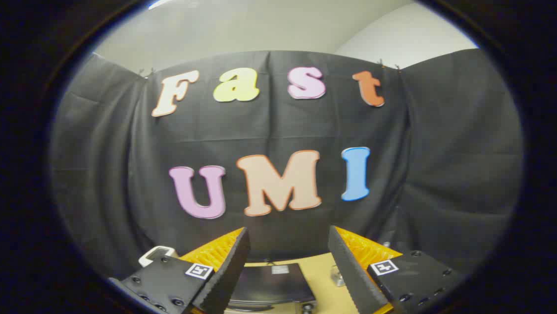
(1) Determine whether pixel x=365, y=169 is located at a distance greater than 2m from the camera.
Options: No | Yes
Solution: No
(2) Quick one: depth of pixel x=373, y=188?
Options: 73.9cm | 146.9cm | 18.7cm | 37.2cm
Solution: 73.9cm
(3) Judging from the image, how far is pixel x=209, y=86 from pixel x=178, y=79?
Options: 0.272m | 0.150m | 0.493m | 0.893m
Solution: 0.272m
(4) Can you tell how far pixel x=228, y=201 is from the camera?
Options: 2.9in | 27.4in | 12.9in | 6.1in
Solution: 27.4in
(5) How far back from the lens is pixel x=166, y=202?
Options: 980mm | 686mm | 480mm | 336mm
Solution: 686mm
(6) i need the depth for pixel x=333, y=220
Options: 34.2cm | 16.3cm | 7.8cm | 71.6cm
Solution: 71.6cm
